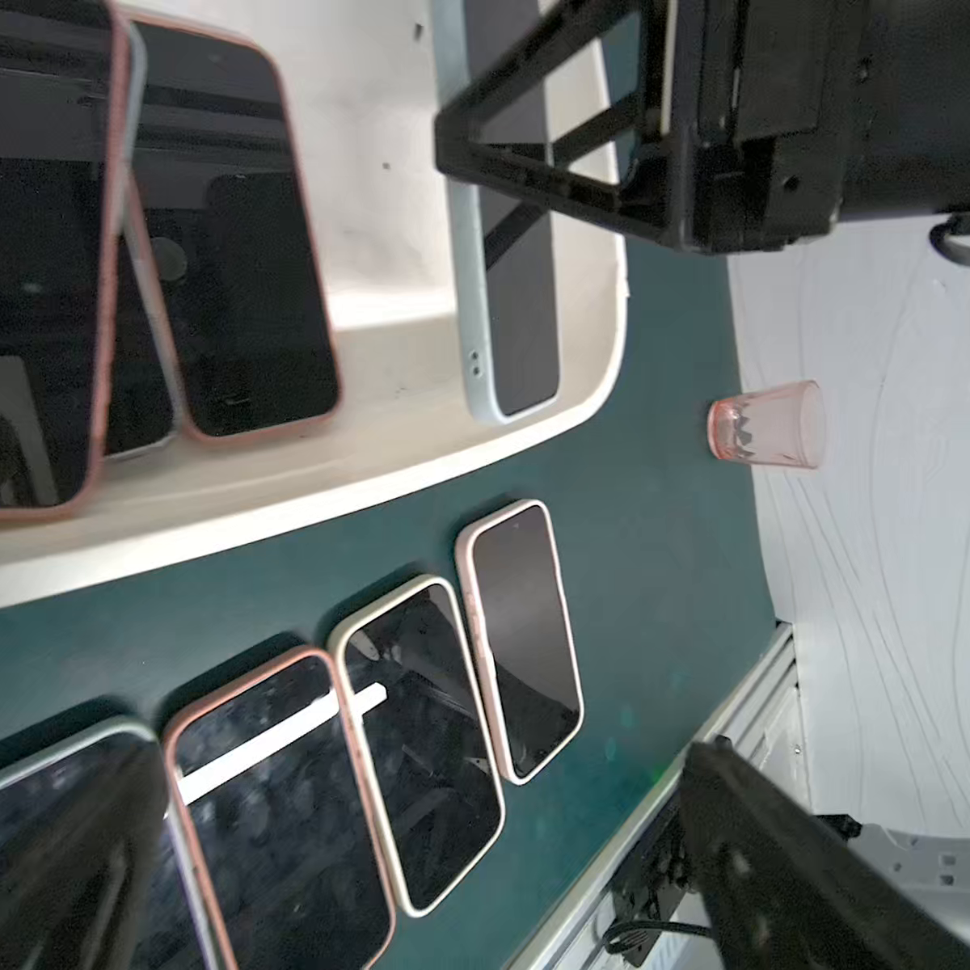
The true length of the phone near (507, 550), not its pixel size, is 15.2 cm.
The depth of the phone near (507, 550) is 32.6 cm.
